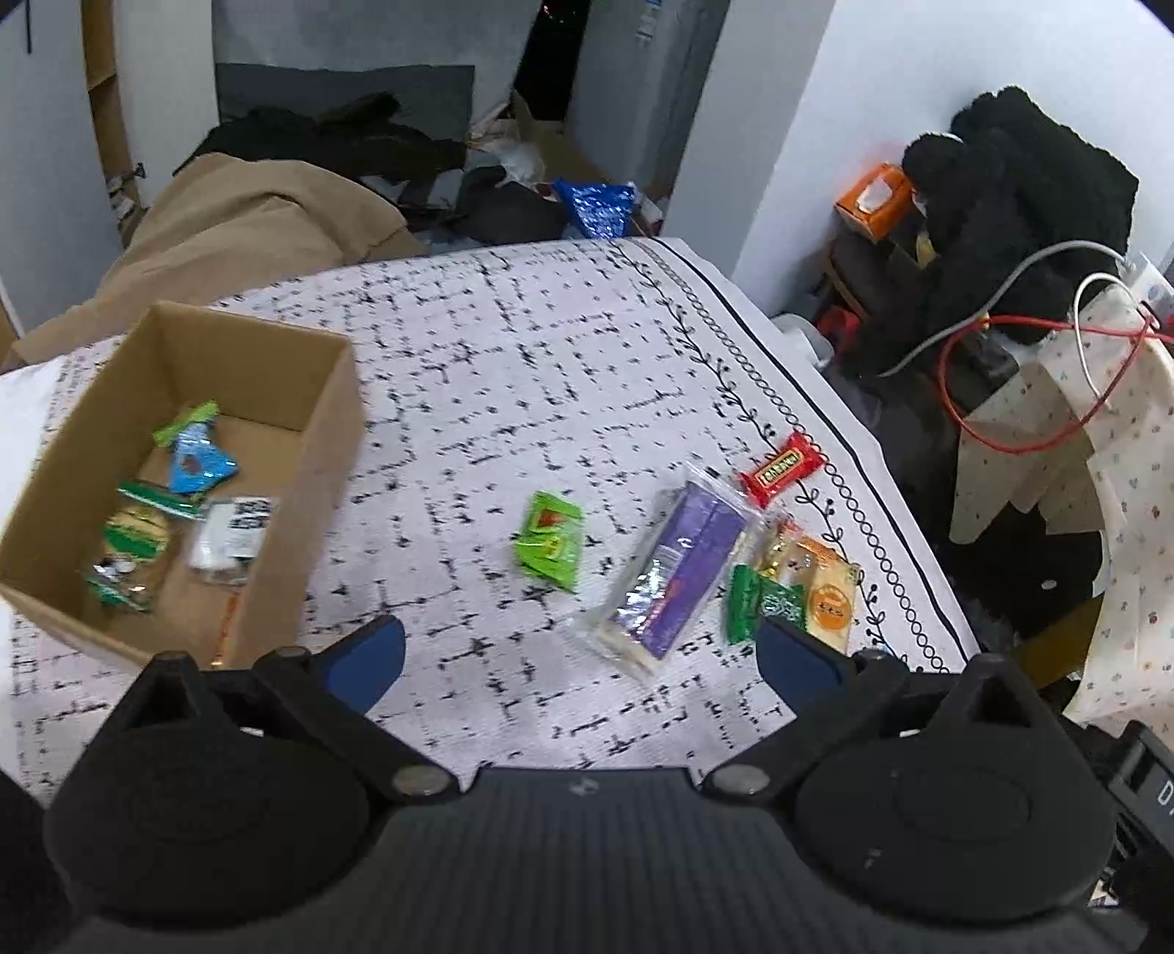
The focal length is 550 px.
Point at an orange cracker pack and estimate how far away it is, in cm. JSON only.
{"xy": [826, 591], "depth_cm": 31.6}
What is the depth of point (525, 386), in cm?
40.1
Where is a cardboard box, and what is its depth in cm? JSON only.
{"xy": [334, 412], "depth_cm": 27.3}
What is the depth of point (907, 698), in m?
0.08
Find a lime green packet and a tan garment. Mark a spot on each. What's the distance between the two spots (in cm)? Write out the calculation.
Lime green packet: at (552, 540), depth ≈ 30.0 cm
Tan garment: at (243, 221), depth ≈ 58.3 cm
Offset in the image plane ≈ 59.8 cm
Depth offset = 58.3 − 30.0 = 28.3 cm
Straight-line distance = √(offset in the image plane² + depth offset²) = √(59.8² + 28.3²) = 66.2 cm
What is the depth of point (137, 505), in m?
0.26
